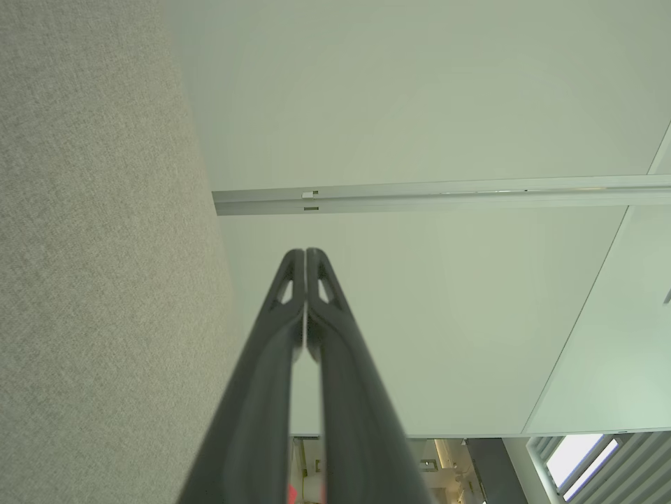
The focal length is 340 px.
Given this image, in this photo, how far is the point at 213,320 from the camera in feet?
1.275

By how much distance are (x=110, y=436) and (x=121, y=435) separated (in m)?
0.012

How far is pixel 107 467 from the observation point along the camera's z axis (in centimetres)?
19.9

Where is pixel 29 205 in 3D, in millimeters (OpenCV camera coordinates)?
(-144, -22, 143)

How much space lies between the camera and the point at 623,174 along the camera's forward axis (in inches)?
28.22

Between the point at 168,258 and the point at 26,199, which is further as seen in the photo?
the point at 168,258

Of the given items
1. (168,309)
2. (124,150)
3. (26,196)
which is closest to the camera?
(26,196)

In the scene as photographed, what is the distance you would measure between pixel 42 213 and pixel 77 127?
0.186ft

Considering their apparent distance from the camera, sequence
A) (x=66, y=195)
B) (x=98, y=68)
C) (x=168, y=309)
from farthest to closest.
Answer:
1. (x=168, y=309)
2. (x=98, y=68)
3. (x=66, y=195)

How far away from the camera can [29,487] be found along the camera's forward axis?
14.3cm

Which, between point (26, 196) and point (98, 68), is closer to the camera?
point (26, 196)

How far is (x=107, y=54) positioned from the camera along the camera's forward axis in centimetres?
20.1

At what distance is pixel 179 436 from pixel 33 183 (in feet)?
0.818

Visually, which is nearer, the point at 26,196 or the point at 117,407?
the point at 26,196

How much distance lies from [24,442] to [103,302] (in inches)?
3.18

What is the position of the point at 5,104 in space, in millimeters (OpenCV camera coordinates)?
(-145, -65, 129)

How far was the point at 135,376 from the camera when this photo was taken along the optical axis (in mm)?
229

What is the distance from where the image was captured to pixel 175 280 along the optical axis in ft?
0.969

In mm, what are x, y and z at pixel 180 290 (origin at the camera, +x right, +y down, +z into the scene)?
(-142, 36, 304)

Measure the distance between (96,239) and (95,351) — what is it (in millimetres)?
68

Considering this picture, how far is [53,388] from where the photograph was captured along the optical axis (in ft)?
0.519

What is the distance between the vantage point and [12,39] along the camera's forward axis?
131mm

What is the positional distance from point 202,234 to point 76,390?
212 millimetres
